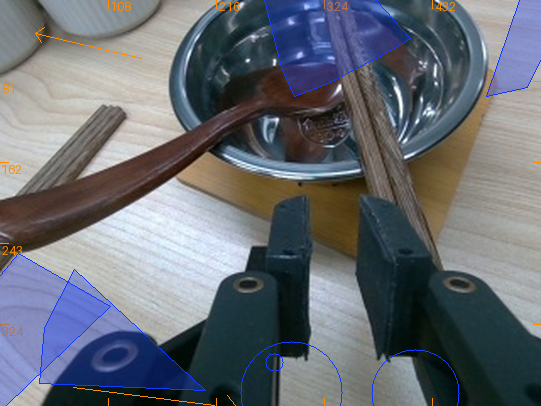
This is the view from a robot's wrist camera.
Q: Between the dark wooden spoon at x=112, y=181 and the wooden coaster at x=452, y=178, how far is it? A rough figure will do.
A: Somewhere around 15 centimetres.
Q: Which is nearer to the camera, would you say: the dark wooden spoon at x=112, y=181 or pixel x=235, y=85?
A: Going with the dark wooden spoon at x=112, y=181.
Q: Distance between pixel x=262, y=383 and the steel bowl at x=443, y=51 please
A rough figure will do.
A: Best guess: 17 centimetres.
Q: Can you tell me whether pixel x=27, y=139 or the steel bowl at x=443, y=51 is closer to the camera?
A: Should be the steel bowl at x=443, y=51.
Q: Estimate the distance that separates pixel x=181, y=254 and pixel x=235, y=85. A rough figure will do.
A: Roughly 9 centimetres in a straight line.
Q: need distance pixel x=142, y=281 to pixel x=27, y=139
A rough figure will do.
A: About 13 centimetres apart.
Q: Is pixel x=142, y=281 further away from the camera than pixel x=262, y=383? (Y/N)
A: Y
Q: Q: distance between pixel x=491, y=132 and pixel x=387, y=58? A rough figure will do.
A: About 7 centimetres, straight-line.
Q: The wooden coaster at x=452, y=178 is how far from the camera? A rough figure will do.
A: Looks like 17 centimetres.
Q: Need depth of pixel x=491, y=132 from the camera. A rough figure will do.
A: About 18 centimetres from the camera.
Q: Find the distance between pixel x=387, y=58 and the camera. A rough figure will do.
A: Somewhere near 19 centimetres.
